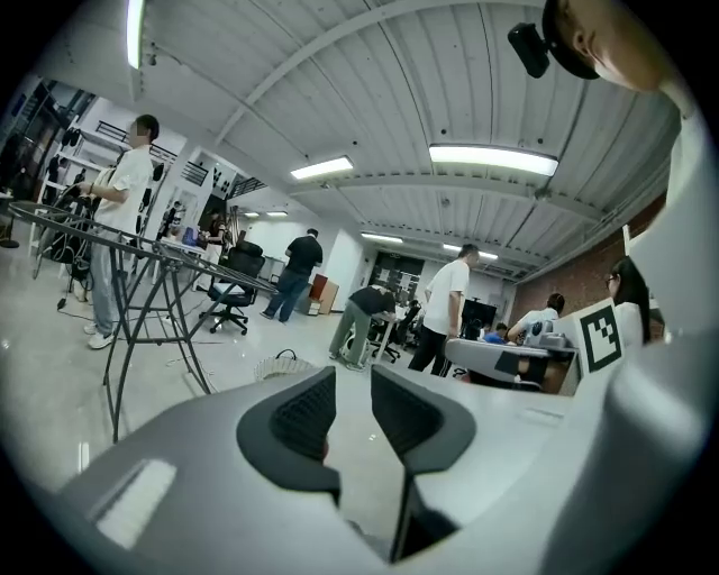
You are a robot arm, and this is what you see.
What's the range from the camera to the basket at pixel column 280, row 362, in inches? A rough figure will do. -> 41 inches.
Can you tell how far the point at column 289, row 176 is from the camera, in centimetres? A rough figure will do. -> 337 centimetres.
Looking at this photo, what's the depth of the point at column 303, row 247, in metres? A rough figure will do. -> 2.73 metres.
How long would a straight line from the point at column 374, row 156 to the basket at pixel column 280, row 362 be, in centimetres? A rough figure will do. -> 274 centimetres.
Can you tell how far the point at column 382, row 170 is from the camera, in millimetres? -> 2378 millimetres.
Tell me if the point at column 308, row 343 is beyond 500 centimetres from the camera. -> No.
